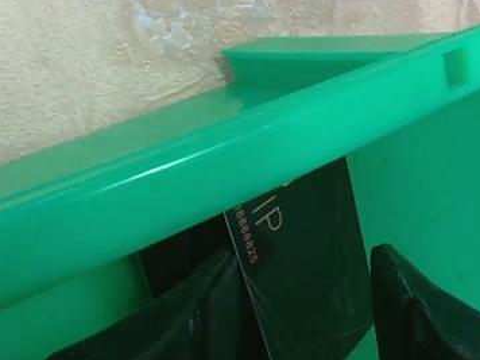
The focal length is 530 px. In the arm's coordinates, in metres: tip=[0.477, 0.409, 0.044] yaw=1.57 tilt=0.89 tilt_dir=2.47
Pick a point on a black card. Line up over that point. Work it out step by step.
Black card: pixel (295, 233)
Spot straight below the gripper: (286, 245)
Offset right in the image ≈ 0.003 m
Offset up in the image ≈ 0.003 m
Image right, in the arm's axes = (cos(yaw), sin(yaw)) = (cos(1.57), sin(1.57)) = (0.001, 1.000)
Image up, in the arm's axes = (-sin(yaw), cos(yaw)) = (-1.000, 0.001)
Move = offset right × image right + offset up × image up = 0.003 × (0.001, 1.000) + 0.003 × (-1.000, 0.001) = (-0.003, 0.003) m
Target = tip + move = (0.477, 0.409) + (-0.003, 0.003) = (0.474, 0.412) m
Length of the move = √((-0.003)² + 0.003²) = 0.004 m
Lined up before the move (within 0.02 m)? 0.004 < 0.02, so yes
